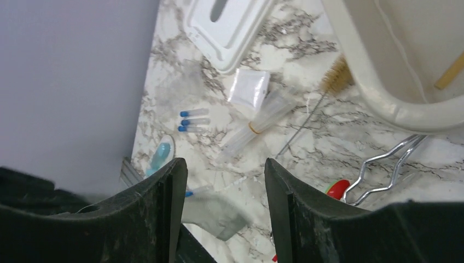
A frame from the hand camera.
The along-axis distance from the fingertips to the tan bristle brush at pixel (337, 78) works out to 6 in.
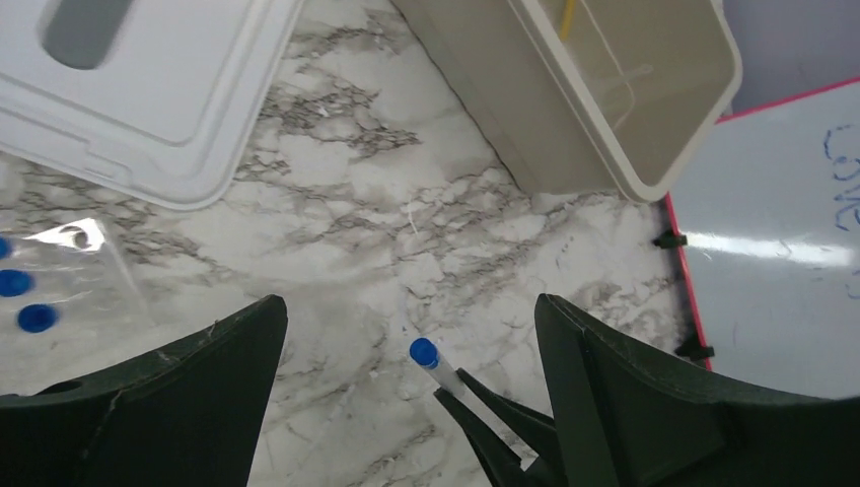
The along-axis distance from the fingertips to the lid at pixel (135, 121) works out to 6 in.
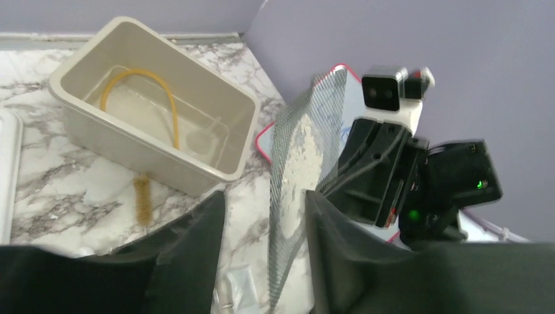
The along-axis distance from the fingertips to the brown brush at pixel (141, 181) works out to 9 in.
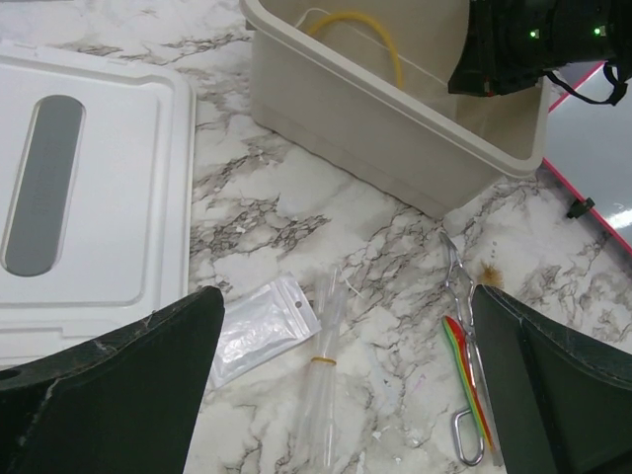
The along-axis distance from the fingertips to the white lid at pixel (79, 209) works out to 6 in.
